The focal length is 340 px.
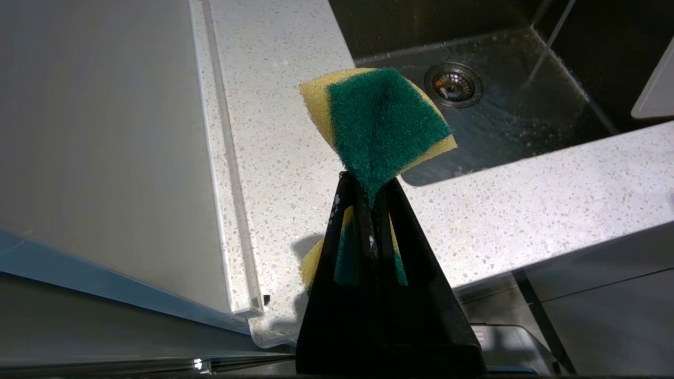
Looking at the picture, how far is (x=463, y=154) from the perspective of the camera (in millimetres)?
595

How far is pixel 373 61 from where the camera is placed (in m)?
0.697
